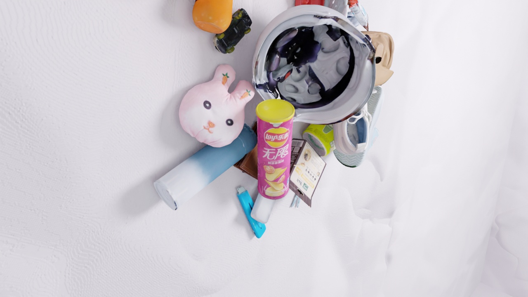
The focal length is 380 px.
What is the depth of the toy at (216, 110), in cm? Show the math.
Opposite edges: (248, 81), (197, 140)
Real size parallel to the image plane ~ 14.4 cm
Size in the image = sqrt((248 - 197)**2 + (140 - 81)**2) = 78 px
Distance = focal length * real size / size in the image = 380 * 14.4 / 78 = 70.2 cm
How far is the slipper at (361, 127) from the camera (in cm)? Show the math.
Opposite edges: (382, 88), (337, 160)
Real size parallel to the image plane ~ 23.2 cm
Size in the image = sqrt((382 - 337)**2 + (160 - 88)**2) = 85 px
Distance = focal length * real size / size in the image = 380 * 23.2 / 85 = 103.7 cm
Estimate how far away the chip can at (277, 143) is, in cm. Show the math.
Opposite edges: (274, 99), (274, 200)
Real size parallel to the image plane ~ 20.2 cm
Size in the image = 200 - 99 = 101 px
Distance = focal length * real size / size in the image = 380 * 20.2 / 101 = 76.0 cm
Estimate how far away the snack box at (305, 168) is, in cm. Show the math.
Opposite edges: (308, 143), (305, 203)
Real size parallel to the image plane ~ 14.2 cm
Size in the image = sqrt((308 - 305)**2 + (203 - 143)**2) = 60 px
Distance = focal length * real size / size in the image = 380 * 14.2 / 60 = 89.9 cm
